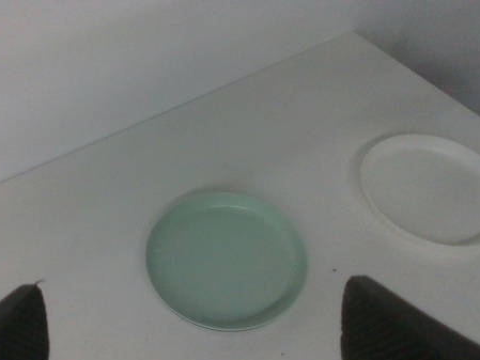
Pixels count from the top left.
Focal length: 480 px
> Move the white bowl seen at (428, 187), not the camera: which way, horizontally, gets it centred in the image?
left
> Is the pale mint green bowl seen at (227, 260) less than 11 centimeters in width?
no
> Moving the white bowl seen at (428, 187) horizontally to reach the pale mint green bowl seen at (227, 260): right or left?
left
